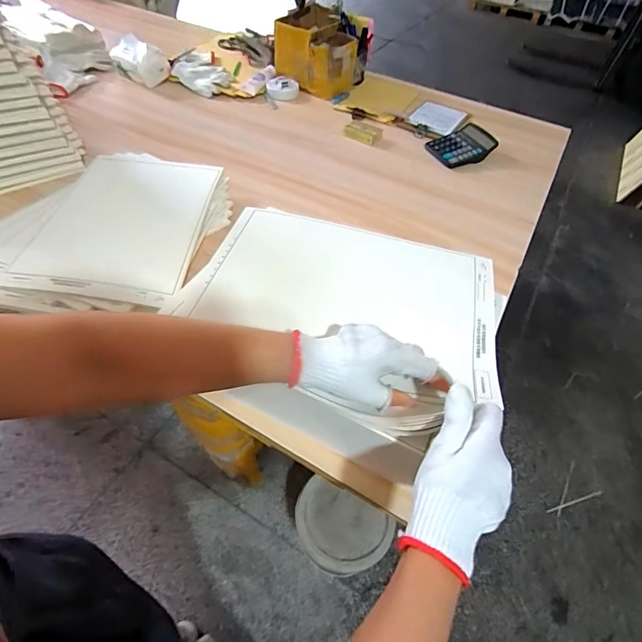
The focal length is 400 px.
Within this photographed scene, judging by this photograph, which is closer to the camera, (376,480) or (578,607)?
(376,480)

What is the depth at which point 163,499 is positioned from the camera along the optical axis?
1238 millimetres

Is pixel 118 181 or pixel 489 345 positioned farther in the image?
pixel 118 181

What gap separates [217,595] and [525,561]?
0.877 metres

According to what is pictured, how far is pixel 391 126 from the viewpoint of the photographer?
1.086m

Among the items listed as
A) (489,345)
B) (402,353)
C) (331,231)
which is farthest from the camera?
(331,231)

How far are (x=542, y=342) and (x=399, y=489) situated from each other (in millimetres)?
1366

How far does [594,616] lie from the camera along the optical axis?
1082 millimetres

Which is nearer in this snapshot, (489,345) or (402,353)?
(402,353)

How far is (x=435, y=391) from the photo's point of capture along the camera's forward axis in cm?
42.6

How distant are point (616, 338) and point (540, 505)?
2.873ft

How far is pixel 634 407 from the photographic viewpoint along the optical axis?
1.470 m

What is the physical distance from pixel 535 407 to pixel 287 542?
0.990 m

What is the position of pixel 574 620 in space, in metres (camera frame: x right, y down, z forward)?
(0.691, 0.815, 1.079)

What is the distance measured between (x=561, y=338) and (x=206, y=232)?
1455mm

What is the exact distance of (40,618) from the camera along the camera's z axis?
1.220 feet

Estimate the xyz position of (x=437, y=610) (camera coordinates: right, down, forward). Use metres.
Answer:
(0.084, 0.208, 0.285)

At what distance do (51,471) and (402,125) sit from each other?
1502 mm

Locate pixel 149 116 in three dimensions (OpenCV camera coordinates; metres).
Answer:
(-0.459, -0.547, 1.062)

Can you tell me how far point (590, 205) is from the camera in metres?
2.273

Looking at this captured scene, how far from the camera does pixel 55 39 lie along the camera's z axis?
1.177 m

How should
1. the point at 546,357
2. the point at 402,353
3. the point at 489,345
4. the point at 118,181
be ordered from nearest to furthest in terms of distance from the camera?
the point at 402,353, the point at 489,345, the point at 118,181, the point at 546,357

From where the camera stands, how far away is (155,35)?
5.046 feet
